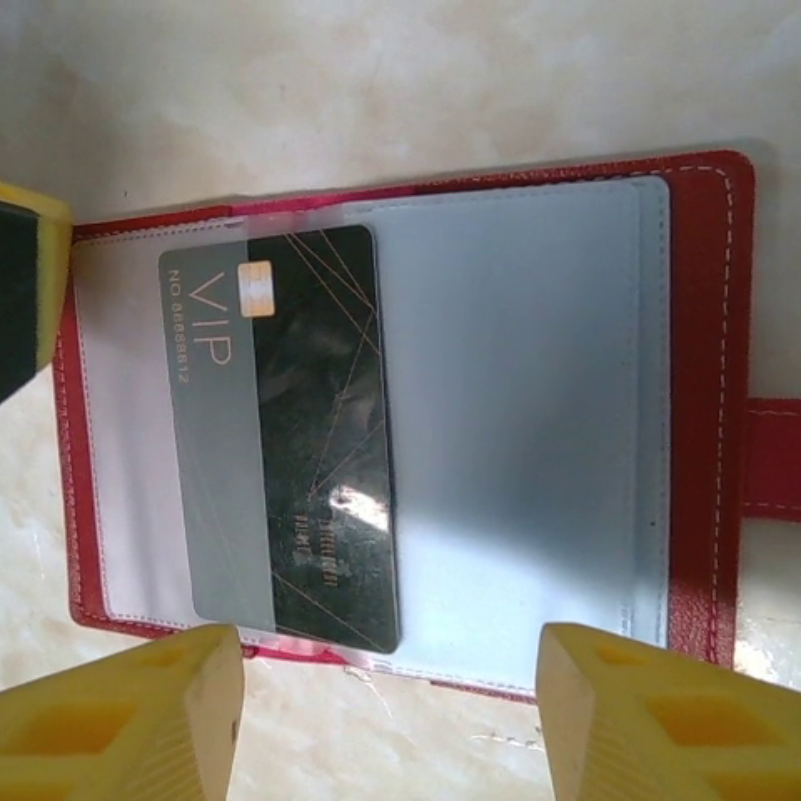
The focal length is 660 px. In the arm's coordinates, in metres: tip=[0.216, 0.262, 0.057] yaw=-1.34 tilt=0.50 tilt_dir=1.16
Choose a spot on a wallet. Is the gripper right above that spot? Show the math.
Wallet: at (561, 451)
Where the gripper would land: (473, 552)
Error right in the image ≈ 0.016 m
Error up in the image ≈ 0.022 m
Image right, in the arm's axes = (cos(yaw), sin(yaw)) = (cos(-1.34), sin(-1.34)) = (0.229, -0.973)
Image up, in the arm's axes = (-sin(yaw), cos(yaw)) = (0.973, 0.229)
Move = error right × image right + error up × image up = 0.016 × (0.229, -0.973) + 0.022 × (0.973, 0.229) = (0.025, -0.011) m
Target = tip + move = (0.216, 0.262) + (0.025, -0.011) = (0.241, 0.251) m
Distance to move = √(0.025² + (-0.011)²) = 0.027 m
Lined up (within 0.02 m)? 0.027 ≥ 0.02, so no
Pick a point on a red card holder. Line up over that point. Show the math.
Red card holder: at (740, 449)
Where the gripper would land: (473, 552)
Error right in the image ≈ 0.047 m
Error up in the image ≈ 0.024 m
Image right, in the arm's axes = (cos(yaw), sin(yaw)) = (cos(-1.34), sin(-1.34)) = (0.229, -0.973)
Image up, in the arm's axes = (-sin(yaw), cos(yaw)) = (0.973, 0.229)
Move = error right × image right + error up × image up = 0.047 × (0.229, -0.973) + 0.024 × (0.973, 0.229) = (0.034, -0.040) m
Target = tip + move = (0.216, 0.262) + (0.034, -0.040) = (0.250, 0.222) m
Distance to move = √(0.034² + (-0.040)²) = 0.052 m
Lined up already (within 0.02 m)? 0.052 ≥ 0.02, so no
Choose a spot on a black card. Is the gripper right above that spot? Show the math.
Black card: at (272, 317)
Where the gripper would land: (473, 552)
Error right in the image ≈ -0.044 m
Error up in the image ≈ 0.046 m
Image right, in the arm's axes = (cos(yaw), sin(yaw)) = (cos(-1.34), sin(-1.34)) = (0.229, -0.973)
Image up, in the arm's axes = (-sin(yaw), cos(yaw)) = (0.973, 0.229)
Move = error right × image right + error up × image up = -0.044 × (0.229, -0.973) + 0.046 × (0.973, 0.229) = (0.035, 0.053) m
Target = tip + move = (0.216, 0.262) + (0.035, 0.053) = (0.251, 0.315) m
Distance to move = √(0.035² + 0.053²) = 0.064 m
Lined up (within 0.02 m)? 0.064 ≥ 0.02, so no
